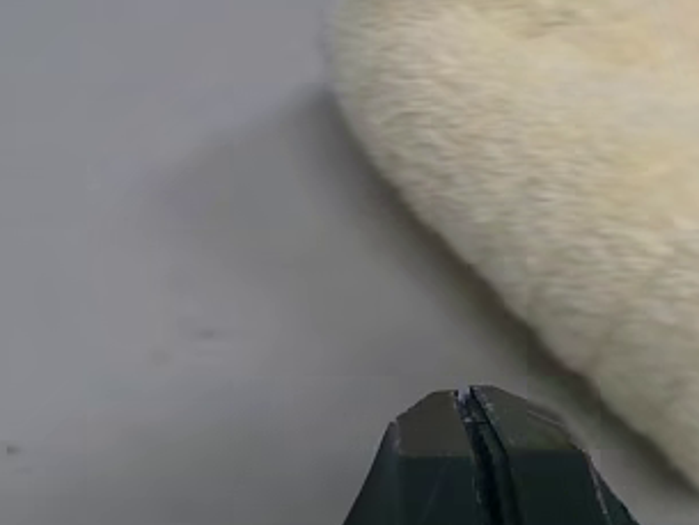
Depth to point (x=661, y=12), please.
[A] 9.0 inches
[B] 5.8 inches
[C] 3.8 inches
B
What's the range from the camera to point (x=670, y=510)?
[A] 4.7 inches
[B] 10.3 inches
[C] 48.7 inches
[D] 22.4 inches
A
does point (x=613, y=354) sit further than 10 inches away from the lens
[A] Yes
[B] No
B
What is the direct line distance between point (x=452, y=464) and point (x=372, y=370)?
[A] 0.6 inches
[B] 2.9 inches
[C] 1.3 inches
B
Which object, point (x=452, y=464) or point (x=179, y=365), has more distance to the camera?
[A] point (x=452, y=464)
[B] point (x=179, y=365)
B
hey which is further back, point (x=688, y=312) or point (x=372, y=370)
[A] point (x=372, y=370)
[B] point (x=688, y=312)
A
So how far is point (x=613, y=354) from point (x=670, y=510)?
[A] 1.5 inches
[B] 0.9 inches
B
